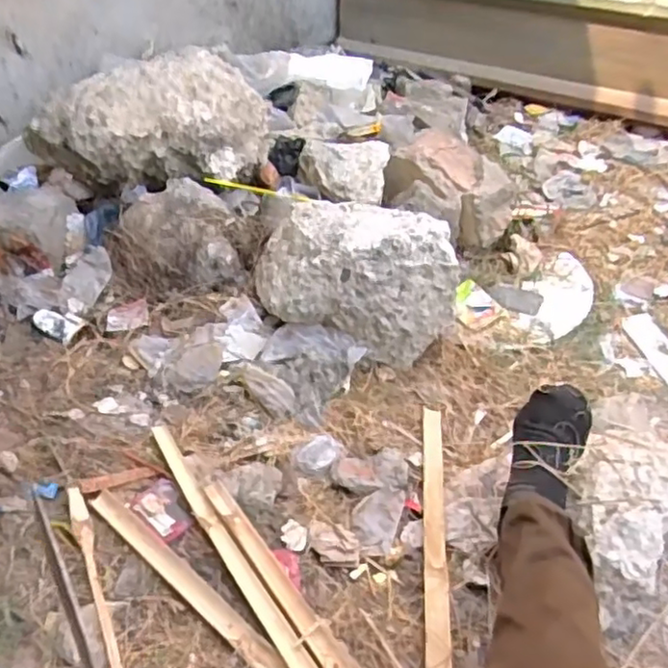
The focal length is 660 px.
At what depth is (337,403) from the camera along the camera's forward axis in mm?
1059

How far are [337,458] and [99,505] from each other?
341mm

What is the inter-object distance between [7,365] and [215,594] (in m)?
0.546

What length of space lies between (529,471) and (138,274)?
76.6cm

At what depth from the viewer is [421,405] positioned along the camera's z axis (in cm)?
105.7

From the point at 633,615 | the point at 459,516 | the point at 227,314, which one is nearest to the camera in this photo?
the point at 633,615

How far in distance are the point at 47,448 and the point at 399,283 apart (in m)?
0.582

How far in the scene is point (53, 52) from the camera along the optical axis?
4.646 feet

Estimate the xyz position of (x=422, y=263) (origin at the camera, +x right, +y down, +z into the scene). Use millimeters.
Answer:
(136, -109, 1010)

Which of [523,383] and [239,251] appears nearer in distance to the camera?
[523,383]

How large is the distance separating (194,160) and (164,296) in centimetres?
28.1

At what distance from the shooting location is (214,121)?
1260 mm

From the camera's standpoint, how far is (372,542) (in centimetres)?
88.7

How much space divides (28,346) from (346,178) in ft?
2.174

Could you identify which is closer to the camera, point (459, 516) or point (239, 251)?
point (459, 516)

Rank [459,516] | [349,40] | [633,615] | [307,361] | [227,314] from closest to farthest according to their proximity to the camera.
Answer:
[633,615] < [459,516] < [307,361] < [227,314] < [349,40]

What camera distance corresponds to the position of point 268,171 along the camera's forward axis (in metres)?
1.361

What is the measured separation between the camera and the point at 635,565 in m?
0.738

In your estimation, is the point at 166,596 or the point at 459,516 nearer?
the point at 166,596

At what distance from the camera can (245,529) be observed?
85.2 cm

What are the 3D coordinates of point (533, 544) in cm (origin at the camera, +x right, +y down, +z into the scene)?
(22.9, 24.1, 75.1)

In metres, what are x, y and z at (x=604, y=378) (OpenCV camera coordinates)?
(0.457, 0.075, 1.105)

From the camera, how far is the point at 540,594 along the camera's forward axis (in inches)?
26.84
